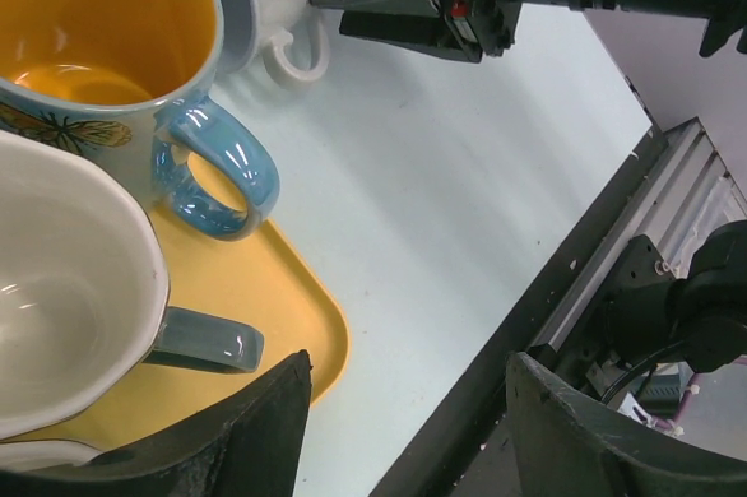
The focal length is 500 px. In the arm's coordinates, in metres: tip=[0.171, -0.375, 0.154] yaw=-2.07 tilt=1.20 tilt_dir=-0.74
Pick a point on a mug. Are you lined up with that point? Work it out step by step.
Mug: pixel (106, 74)
Where the gripper would land if it went straight down: (271, 392)
Offset right in the image ≈ -0.097 m
Offset up in the image ≈ 0.149 m
Image right, in the arm's axes = (cos(yaw), sin(yaw)) = (cos(-2.07), sin(-2.07)) = (-0.479, -0.878)
Image up, in the arm's axes = (-sin(yaw), cos(yaw)) = (0.878, -0.479)
Move = offset right × image right + offset up × image up = -0.097 × (-0.479, -0.878) + 0.149 × (0.878, -0.479) = (0.177, 0.014) m
Goal = tip + move = (0.171, -0.375) + (0.177, 0.014) = (0.348, -0.361) m
Distance to move = √(0.177² + 0.014²) = 0.178 m
Lined up (within 0.02 m)? 0.178 ≥ 0.02, so no
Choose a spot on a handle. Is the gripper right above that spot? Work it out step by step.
Handle: pixel (202, 129)
Where the gripper would land if it went straight down: (271, 392)
Offset right in the image ≈ -0.059 m
Offset up in the image ≈ 0.082 m
Image right, in the arm's axes = (cos(yaw), sin(yaw)) = (cos(-2.07), sin(-2.07)) = (-0.479, -0.878)
Image up, in the arm's axes = (-sin(yaw), cos(yaw)) = (0.878, -0.479)
Move = offset right × image right + offset up × image up = -0.059 × (-0.479, -0.878) + 0.082 × (0.878, -0.479) = (0.100, 0.013) m
Goal = tip + move = (0.171, -0.375) + (0.100, 0.013) = (0.271, -0.362) m
Distance to move = √(0.100² + 0.013²) = 0.101 m
Lined up (within 0.02 m)? 0.101 ≥ 0.02, so no
